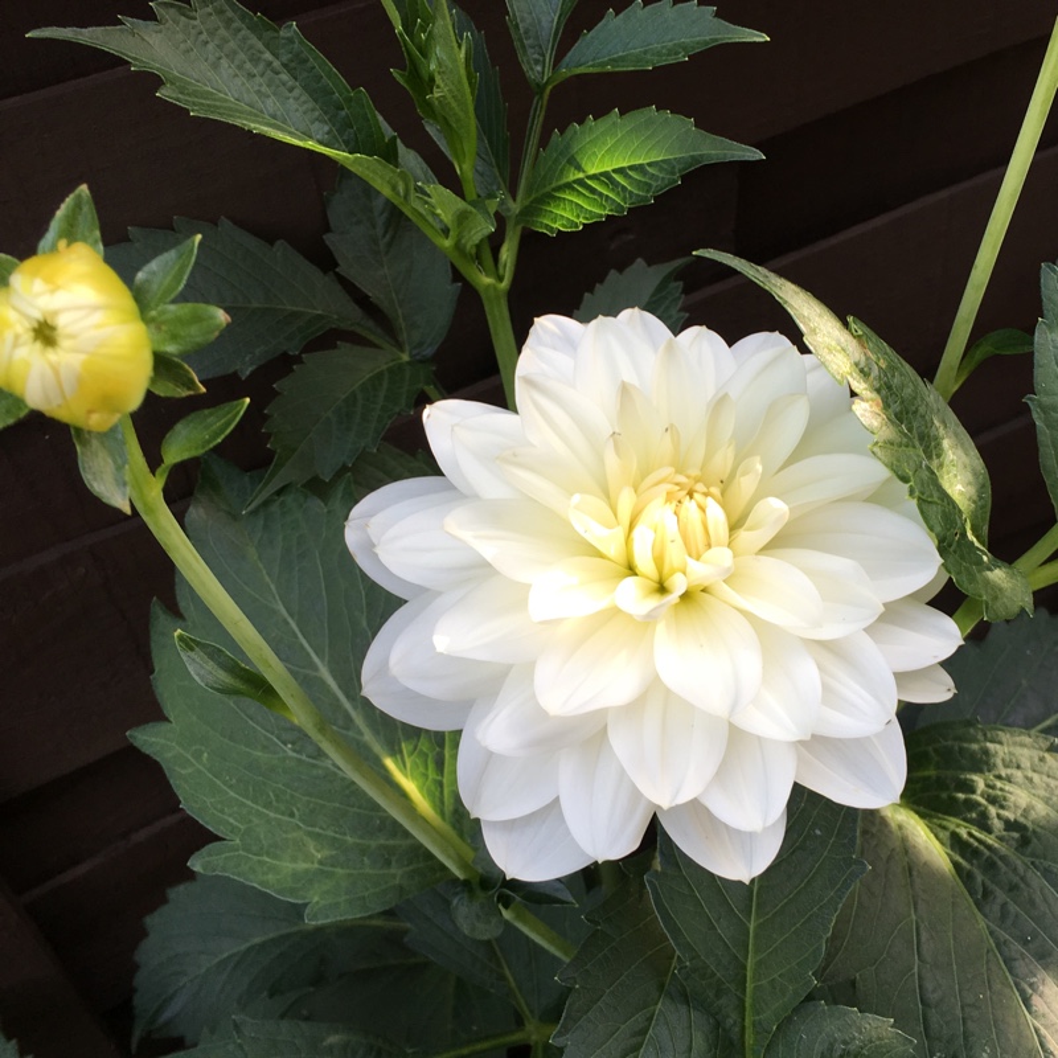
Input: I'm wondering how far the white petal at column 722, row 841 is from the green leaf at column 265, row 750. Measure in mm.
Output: Close to 127mm.
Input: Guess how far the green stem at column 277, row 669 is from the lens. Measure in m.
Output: Estimated at 0.272m.
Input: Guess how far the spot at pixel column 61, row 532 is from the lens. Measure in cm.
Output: About 41.0cm.
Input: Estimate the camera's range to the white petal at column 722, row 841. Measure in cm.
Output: The white petal at column 722, row 841 sits about 28.0cm away.
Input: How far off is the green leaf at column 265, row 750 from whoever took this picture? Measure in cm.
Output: I'd say 36.1cm.
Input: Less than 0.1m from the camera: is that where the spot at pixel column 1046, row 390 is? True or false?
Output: False.
